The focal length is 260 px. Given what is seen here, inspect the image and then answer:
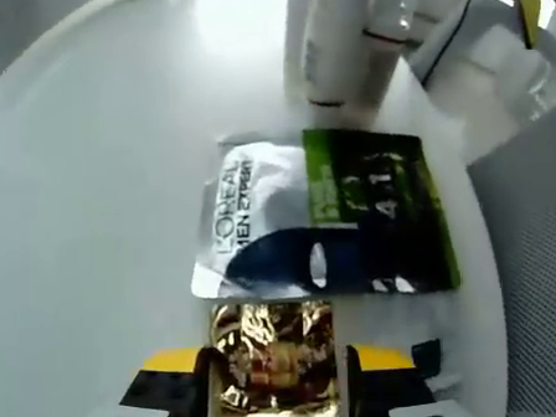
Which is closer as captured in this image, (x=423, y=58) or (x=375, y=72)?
(x=375, y=72)

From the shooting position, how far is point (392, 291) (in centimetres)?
13.0

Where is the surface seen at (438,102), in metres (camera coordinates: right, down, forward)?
(0.172, -0.118, 0.228)

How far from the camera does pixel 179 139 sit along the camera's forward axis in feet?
0.601

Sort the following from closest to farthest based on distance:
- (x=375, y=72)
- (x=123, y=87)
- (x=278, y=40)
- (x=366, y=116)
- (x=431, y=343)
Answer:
1. (x=431, y=343)
2. (x=375, y=72)
3. (x=366, y=116)
4. (x=123, y=87)
5. (x=278, y=40)

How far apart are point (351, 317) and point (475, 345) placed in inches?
3.63

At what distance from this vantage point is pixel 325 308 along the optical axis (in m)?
0.127

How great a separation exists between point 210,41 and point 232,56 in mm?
61

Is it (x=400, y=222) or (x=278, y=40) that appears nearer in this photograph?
(x=400, y=222)

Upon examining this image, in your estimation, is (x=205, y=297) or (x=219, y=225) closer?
(x=205, y=297)

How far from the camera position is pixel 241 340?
11.7 centimetres

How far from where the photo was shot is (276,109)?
0.655 feet

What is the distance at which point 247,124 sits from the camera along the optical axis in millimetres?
190

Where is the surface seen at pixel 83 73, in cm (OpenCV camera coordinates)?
(-27.1, -20.3, 26.2)

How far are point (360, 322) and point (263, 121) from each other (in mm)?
153

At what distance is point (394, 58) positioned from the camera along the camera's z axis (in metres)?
0.134

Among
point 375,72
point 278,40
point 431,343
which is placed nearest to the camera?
point 431,343

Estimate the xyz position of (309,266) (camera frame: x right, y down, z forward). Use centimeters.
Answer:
(1.7, 3.0, 13.6)

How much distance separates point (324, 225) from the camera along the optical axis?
0.147 meters

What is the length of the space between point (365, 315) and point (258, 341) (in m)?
0.058

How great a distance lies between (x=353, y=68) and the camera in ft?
0.447

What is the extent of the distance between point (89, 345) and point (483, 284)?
0.255 m

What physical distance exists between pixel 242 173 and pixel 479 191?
0.190 metres
